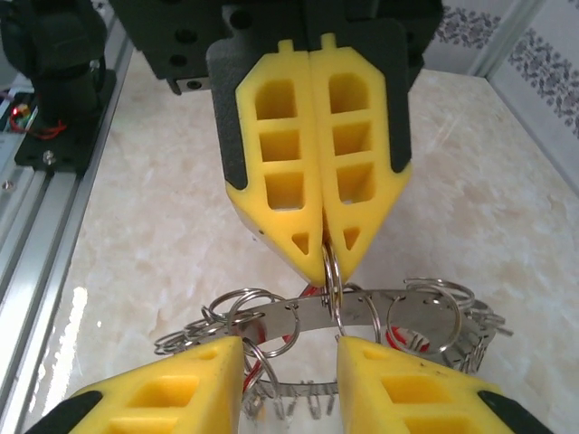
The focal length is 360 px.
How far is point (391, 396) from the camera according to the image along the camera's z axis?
0.072 meters

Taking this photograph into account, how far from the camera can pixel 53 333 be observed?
29.2 cm

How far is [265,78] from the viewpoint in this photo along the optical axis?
92mm

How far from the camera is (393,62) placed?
0.093 m

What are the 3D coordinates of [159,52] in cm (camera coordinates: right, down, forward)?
(-4.1, -5.4, 11.3)

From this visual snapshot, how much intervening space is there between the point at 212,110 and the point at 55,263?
0.288 m

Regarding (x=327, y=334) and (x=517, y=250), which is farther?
(x=517, y=250)

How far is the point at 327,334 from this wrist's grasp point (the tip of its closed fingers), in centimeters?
26.0

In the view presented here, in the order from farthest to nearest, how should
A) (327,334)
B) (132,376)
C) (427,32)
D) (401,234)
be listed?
(401,234)
(327,334)
(427,32)
(132,376)

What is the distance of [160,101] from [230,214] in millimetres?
218

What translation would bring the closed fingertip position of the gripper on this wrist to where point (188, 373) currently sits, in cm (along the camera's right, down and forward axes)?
(-2.1, -0.4, -2.2)

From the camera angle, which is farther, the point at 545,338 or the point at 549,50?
the point at 549,50

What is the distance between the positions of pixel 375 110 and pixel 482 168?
54.9cm

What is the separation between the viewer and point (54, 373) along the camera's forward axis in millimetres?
274

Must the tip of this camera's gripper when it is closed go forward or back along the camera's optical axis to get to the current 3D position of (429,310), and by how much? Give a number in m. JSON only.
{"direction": "forward", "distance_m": 0.045}

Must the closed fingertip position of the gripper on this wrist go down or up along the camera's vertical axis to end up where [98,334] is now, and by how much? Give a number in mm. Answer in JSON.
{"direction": "down", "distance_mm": 60}

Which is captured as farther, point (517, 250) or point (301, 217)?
point (517, 250)

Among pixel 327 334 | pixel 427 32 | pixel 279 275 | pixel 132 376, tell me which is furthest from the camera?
pixel 279 275

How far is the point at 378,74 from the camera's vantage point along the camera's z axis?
93 millimetres

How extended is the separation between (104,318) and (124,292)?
0.091 feet

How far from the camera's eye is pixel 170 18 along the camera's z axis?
99mm

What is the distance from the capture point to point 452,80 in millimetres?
732

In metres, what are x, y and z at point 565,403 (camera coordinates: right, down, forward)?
(0.272, 0.180, 0.348)

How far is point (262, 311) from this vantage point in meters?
0.126

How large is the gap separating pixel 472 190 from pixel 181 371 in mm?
542

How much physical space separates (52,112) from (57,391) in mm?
309

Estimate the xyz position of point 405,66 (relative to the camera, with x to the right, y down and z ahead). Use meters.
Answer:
(0.031, -0.041, 0.094)
